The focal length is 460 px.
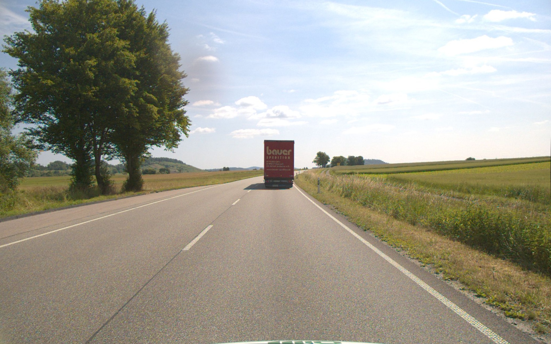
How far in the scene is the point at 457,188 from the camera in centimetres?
3039

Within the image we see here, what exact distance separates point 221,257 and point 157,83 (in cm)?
2491

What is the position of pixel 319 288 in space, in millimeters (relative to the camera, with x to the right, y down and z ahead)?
(522, 1504, 6130)

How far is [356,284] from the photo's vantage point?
253 inches

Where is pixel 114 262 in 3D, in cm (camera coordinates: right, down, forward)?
(-275, 148, 772)

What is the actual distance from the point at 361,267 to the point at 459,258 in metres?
1.85

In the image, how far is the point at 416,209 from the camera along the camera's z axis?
14528 mm

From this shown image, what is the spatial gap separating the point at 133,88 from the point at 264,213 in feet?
53.6

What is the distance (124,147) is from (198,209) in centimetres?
1858

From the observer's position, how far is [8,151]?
38.9 m

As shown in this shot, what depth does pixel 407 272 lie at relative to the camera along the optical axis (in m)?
7.08

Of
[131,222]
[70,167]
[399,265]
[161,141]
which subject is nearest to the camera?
[399,265]

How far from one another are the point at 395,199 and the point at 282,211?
15.4ft

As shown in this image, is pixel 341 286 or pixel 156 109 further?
pixel 156 109

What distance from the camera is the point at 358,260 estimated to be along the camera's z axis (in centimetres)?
816

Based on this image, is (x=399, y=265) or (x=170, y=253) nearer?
(x=399, y=265)

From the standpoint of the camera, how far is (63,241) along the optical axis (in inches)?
405

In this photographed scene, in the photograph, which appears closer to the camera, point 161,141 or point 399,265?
point 399,265

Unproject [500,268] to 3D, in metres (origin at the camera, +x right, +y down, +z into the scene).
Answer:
(3.61, 1.55, 7.59)

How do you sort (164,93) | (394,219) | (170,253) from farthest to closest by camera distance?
(164,93) > (394,219) > (170,253)

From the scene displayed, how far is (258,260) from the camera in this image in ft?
26.3

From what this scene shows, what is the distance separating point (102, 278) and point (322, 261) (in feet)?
11.5

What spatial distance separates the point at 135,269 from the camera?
280 inches
